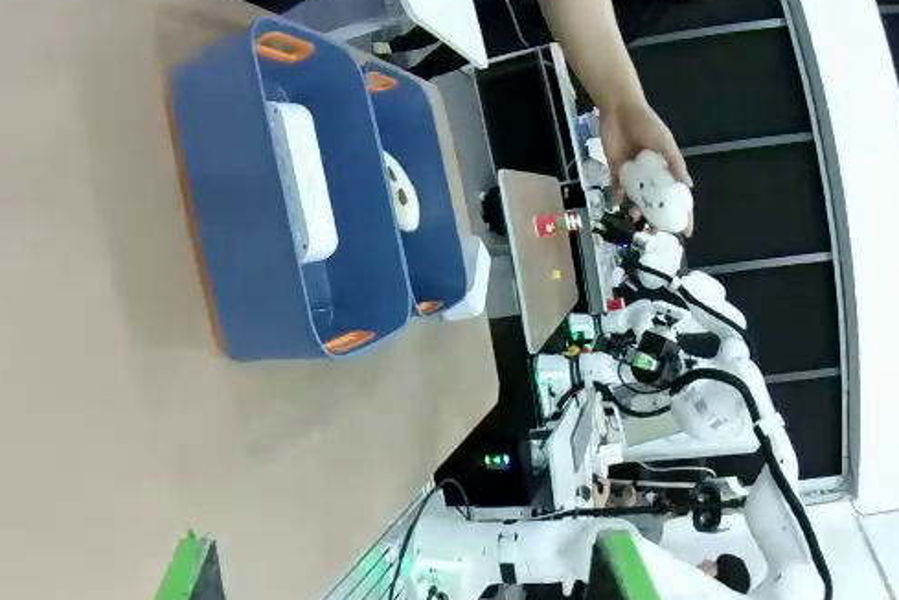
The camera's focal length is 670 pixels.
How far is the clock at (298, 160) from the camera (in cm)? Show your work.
True size: about 13.1 cm
Opposite edges: (287, 104), (320, 261)
Apparent size = sqrt((320 - 287)^2 + (261 - 104)^2) = 160 px
Distance from the camera = focal length * true size / apparent size = 670 * 13.1 / 160 = 54.9 cm
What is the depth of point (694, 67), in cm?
364.9
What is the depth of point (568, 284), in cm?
265.5
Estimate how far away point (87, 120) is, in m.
0.413
